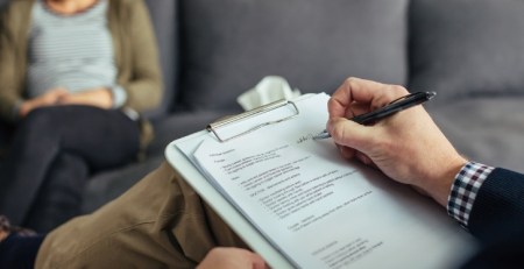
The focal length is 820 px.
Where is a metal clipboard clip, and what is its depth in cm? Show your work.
Position in the image: (253, 115)
Opposite edges: (209, 131), (296, 106)
Span in pixels = √((296 - 209)² + (131 - 106)²) = 91 px
Actual span ≈ 10.1 cm
Depth = focal length · actual span / span in pixels = 820 · 10.1 / 91 = 91.0 cm
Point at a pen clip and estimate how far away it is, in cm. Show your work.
Position in the image: (416, 97)
Opposite edges: (389, 103), (436, 93)
Span in pixels = √((436 - 389)² + (103 - 93)²) = 48 px
Actual span ≈ 4.9 cm
Depth = focal length · actual span / span in pixels = 820 · 4.9 / 48 = 83.7 cm
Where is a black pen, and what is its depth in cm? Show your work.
Position in the image: (387, 110)
Opposite edges: (313, 139), (434, 92)
Span in pixels = √((434 - 313)² + (139 - 92)²) = 130 px
Actual span ≈ 13.7 cm
Depth = focal length · actual span / span in pixels = 820 · 13.7 / 130 = 86.4 cm
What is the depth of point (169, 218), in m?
0.904
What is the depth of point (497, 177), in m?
0.800
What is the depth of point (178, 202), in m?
0.905
